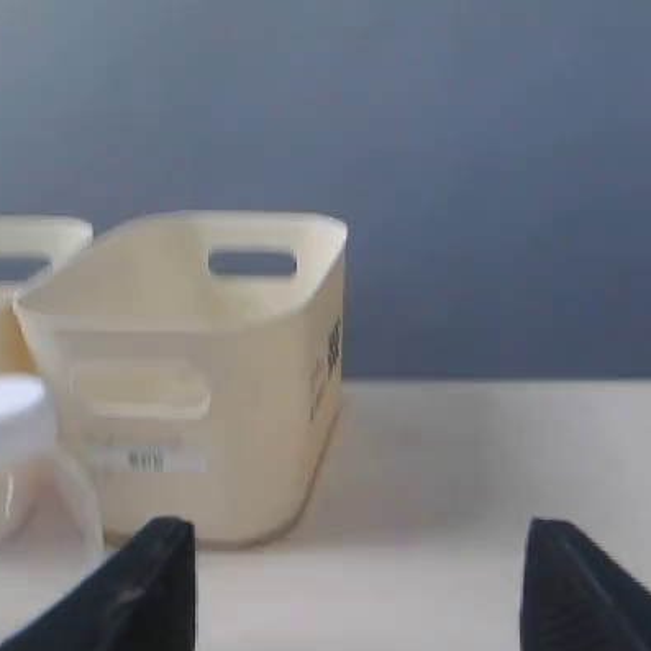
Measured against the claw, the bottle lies left.
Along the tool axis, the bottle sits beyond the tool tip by 187 mm.
